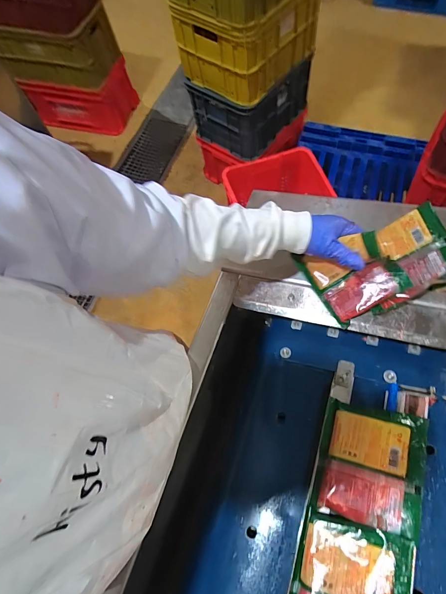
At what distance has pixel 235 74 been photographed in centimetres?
122.4

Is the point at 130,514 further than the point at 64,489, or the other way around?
the point at 130,514

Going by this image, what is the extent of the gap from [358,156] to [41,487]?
1762 mm

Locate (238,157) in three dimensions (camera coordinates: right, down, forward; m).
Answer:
(0.094, -0.636, 1.510)

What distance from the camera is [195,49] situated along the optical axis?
4.118 ft

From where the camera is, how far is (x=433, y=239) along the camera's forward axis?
0.433 metres

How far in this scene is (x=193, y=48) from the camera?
125.3 centimetres

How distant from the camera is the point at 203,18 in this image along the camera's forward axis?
112.7 cm

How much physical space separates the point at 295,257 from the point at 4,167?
1.288ft

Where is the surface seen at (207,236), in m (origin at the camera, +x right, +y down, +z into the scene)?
(-0.014, -0.073, 0.415)

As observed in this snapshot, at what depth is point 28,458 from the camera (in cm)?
16.9

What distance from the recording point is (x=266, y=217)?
0.433 meters

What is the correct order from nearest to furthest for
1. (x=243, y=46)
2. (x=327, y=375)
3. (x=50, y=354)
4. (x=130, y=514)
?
(x=50, y=354) → (x=130, y=514) → (x=327, y=375) → (x=243, y=46)

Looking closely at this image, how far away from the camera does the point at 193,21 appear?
1.167 metres

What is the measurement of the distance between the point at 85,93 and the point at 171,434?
2.127 m

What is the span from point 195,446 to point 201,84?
4.508ft

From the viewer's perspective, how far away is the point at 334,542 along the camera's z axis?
354mm

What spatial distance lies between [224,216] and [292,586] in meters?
0.471

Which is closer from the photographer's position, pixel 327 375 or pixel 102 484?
pixel 102 484

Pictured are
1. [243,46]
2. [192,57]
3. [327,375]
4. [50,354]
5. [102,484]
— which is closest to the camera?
[50,354]

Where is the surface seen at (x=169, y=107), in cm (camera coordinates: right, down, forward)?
(-29.9, -116.9, 212.6)

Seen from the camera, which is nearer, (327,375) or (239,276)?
(327,375)

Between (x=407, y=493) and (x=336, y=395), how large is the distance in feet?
0.487
